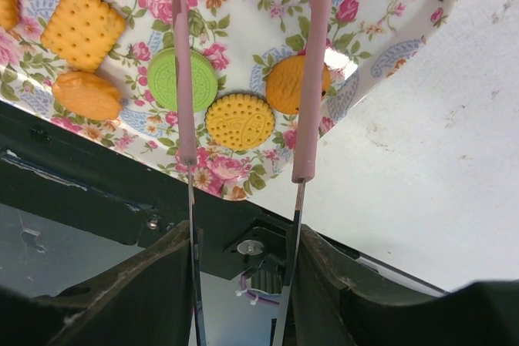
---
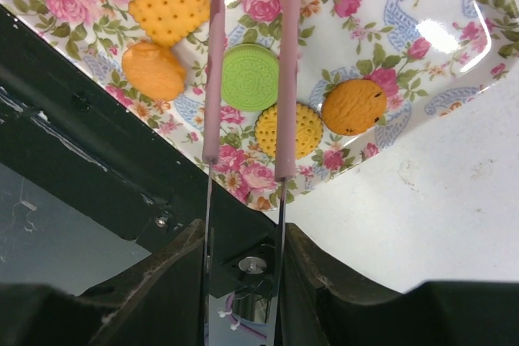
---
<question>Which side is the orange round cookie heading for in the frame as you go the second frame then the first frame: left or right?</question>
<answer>left</answer>
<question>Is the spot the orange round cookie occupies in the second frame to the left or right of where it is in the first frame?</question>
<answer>right</answer>
